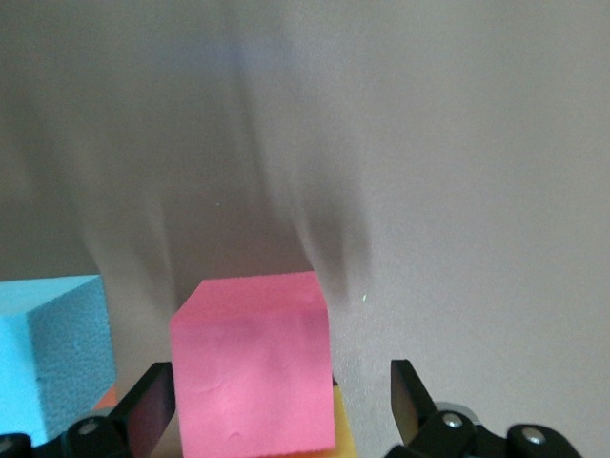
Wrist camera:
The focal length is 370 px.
distance left right from fingers to the light blue block? Use cm. No need to be exact.
The sideways correction needed to align the end effector with the light blue block is 9cm left.
